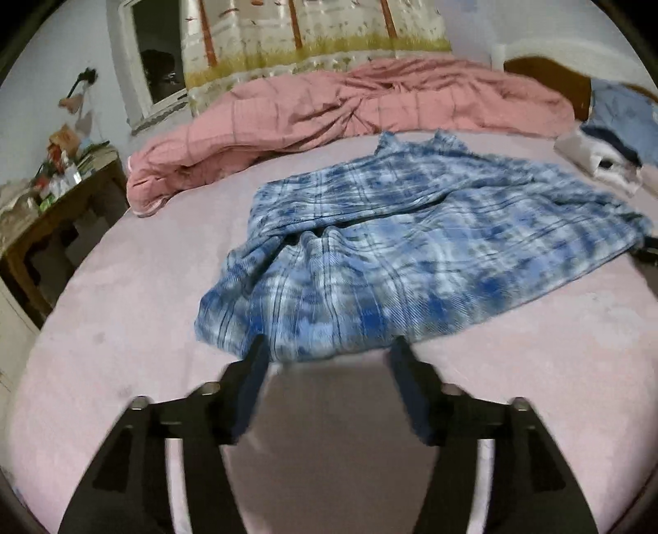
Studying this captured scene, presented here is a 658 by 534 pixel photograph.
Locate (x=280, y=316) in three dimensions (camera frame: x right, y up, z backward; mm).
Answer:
(-32, -29, -168)

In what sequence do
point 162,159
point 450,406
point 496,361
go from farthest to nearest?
point 162,159
point 496,361
point 450,406

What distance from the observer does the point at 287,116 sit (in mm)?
543

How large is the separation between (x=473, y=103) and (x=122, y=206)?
1.729 metres

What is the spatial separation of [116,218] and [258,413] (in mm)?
1615

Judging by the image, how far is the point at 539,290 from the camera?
0.145 metres

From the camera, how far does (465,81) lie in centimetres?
52.6

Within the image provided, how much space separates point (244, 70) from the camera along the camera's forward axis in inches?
30.86

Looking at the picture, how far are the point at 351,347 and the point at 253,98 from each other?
673 millimetres

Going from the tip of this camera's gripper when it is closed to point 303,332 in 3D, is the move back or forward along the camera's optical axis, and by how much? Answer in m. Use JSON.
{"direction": "forward", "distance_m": 0.030}

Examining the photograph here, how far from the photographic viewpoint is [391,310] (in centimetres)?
15.6

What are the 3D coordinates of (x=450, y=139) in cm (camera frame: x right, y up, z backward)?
(24.1, 26.5, -40.5)

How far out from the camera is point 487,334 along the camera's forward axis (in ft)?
0.450

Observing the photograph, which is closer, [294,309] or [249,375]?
[249,375]

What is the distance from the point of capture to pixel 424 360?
0.456 ft

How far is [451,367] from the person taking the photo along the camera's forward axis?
13.0cm

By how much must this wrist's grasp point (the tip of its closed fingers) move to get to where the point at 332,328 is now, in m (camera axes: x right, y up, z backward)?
(0.003, 0.001, -0.026)

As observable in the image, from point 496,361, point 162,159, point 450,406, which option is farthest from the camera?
point 162,159

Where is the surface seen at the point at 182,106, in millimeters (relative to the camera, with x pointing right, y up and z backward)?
(-749, 870, -931)

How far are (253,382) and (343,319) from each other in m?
0.079

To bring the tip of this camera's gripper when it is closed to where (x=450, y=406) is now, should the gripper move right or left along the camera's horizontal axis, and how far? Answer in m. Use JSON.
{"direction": "right", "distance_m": 0.039}

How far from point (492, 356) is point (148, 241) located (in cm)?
51.6

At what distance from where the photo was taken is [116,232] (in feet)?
1.671

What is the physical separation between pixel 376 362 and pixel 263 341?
0.072 metres

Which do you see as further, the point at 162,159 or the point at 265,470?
the point at 162,159

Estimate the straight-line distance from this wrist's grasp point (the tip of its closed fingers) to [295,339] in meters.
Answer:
0.035
